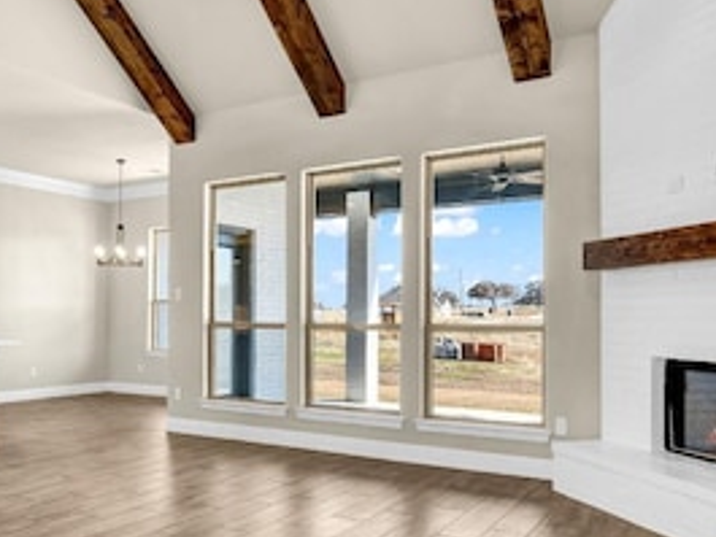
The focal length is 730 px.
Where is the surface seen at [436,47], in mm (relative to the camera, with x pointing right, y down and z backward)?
(556, -1749, -6100)

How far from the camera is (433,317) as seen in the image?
6.26 meters

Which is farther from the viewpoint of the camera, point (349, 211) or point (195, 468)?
point (349, 211)

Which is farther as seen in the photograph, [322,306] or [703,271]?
[322,306]

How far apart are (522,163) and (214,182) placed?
2.98 metres

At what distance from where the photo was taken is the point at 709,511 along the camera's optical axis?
12.9 feet

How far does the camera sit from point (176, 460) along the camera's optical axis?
19.2 feet

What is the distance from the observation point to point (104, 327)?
10883 mm

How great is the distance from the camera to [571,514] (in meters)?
4.61

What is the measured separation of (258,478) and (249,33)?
3703 mm

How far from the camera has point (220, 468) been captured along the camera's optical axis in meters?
5.60

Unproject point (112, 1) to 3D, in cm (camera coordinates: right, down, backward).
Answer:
(-214, -228, -612)

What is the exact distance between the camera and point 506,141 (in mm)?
5981

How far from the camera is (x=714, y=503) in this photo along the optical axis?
3885 millimetres

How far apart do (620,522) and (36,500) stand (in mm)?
3540

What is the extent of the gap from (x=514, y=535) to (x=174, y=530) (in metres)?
1.86

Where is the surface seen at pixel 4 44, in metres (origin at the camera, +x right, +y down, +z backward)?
(-2.89, -1.81, -5.64)

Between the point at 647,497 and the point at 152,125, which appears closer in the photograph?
the point at 647,497

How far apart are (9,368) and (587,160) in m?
7.57

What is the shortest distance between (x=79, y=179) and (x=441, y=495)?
769 centimetres

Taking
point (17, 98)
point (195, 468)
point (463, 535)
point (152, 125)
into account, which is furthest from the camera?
point (152, 125)

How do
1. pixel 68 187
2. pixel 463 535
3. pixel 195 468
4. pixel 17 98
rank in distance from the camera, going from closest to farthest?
pixel 463 535 < pixel 195 468 < pixel 17 98 < pixel 68 187

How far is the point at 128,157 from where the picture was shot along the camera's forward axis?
30.3 ft
